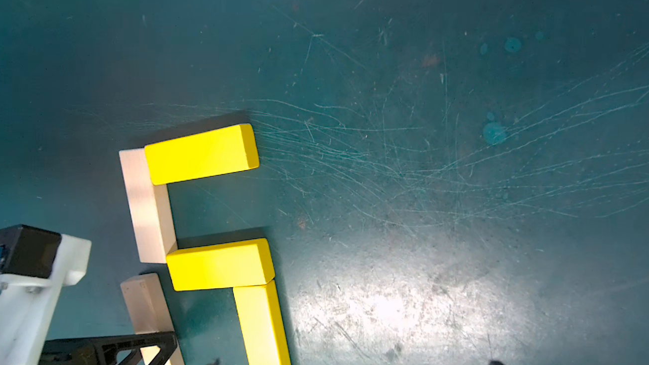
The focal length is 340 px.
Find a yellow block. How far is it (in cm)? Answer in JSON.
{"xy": [215, 152], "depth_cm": 23.8}
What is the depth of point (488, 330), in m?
0.216
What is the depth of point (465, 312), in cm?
21.8
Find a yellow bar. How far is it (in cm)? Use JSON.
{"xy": [235, 264], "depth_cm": 24.9}
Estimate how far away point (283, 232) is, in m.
0.248
